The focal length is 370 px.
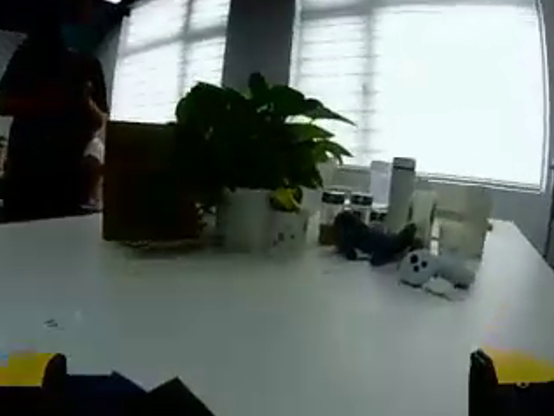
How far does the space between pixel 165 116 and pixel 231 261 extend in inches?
118.21

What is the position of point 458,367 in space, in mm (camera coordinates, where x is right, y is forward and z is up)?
(184, 316, -164)

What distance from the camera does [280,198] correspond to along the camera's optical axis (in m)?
0.74

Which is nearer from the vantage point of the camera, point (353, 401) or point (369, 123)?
point (353, 401)

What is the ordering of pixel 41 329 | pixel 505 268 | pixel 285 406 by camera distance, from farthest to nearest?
pixel 505 268, pixel 41 329, pixel 285 406

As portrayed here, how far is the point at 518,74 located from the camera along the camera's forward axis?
1.73 m

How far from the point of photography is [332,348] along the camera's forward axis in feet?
1.20

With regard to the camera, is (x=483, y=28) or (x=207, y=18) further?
(x=207, y=18)

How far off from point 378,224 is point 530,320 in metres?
0.46

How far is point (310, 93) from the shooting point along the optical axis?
8.167 feet

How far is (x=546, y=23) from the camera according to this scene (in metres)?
1.54

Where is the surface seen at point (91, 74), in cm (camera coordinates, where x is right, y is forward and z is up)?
(-81.2, 138.9, 58.0)

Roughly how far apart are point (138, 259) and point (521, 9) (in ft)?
7.88

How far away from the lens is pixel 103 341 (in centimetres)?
32.8

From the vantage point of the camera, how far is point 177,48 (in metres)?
3.21

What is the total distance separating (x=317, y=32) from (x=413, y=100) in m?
0.86

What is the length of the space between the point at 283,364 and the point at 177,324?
0.14 meters

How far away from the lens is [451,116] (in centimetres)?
199.6

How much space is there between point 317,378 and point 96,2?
170.8 cm

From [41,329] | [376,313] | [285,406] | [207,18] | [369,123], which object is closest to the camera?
[285,406]

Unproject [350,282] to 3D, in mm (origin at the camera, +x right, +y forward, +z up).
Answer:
(122, 595, -123)

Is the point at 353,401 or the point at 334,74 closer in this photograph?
the point at 353,401

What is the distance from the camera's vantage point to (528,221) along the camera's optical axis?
5.827 feet
